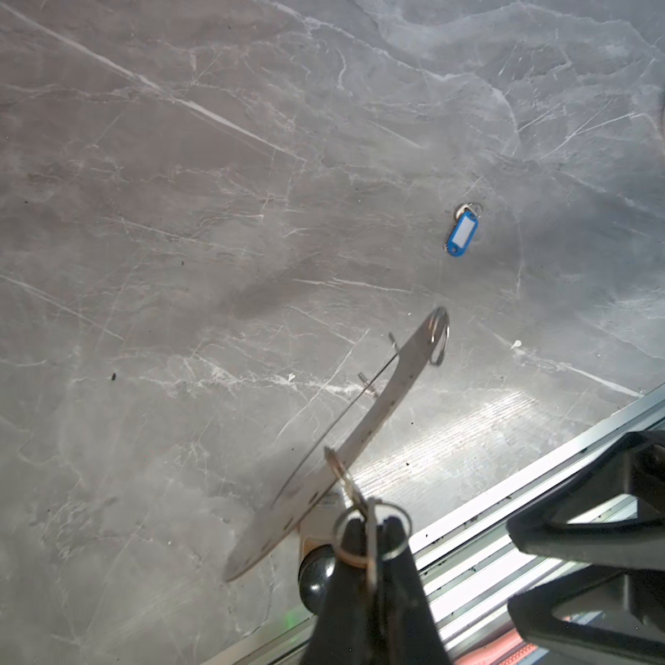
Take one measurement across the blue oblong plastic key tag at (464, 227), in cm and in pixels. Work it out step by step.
True span ≈ 4.8 cm
Edges: (451, 254), (472, 212)
Span in pixels = √((472 - 451)² + (254 - 212)²) = 47 px
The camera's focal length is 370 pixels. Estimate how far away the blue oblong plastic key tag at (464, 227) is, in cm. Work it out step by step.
Depth = focal length × true span / span in pixels = 370 × 4.8 / 47 = 37.8 cm
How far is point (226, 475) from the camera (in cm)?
36.2
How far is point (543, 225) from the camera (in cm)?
42.6
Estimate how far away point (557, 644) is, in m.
0.129
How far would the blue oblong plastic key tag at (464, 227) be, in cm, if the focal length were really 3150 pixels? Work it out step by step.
Depth = focal length × true span / span in pixels = 3150 × 4.8 / 47 = 321.7 cm
